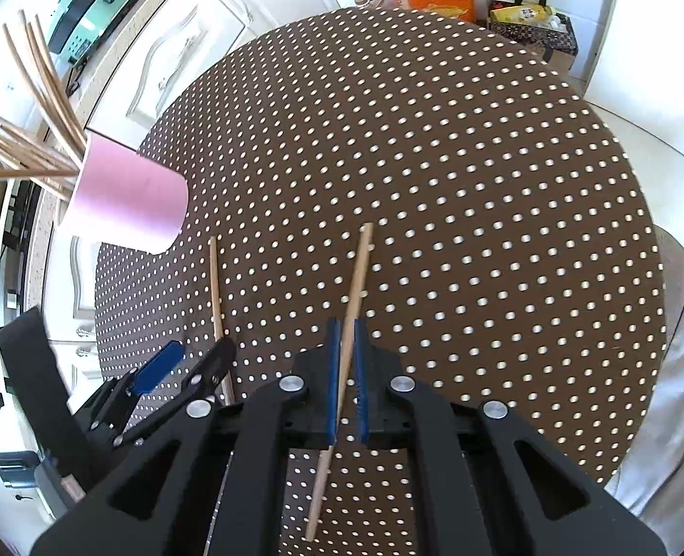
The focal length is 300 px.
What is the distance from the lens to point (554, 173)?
14.1 centimetres

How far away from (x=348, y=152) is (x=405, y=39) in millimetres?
114

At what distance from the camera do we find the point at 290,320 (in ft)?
0.692

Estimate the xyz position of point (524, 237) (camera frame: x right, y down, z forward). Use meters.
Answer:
(0.106, -0.022, 0.149)

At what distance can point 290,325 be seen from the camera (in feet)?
0.691

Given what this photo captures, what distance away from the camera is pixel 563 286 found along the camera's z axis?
0.454ft

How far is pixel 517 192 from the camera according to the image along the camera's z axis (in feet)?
0.494

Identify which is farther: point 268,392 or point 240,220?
point 240,220

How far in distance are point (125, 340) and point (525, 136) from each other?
47.4 cm

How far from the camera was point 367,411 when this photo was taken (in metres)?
0.075

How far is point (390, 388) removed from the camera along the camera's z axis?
79mm

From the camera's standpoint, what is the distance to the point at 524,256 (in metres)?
0.148

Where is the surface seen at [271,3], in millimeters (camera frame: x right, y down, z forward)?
(-203, -748, 542)

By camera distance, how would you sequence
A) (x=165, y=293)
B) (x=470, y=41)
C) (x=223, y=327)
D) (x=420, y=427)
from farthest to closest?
1. (x=165, y=293)
2. (x=223, y=327)
3. (x=470, y=41)
4. (x=420, y=427)

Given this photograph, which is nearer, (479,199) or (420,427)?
(420,427)

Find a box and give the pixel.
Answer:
(532, 25)

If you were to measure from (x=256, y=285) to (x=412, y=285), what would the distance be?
0.123 m

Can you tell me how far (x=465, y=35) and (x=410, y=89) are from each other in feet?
0.253
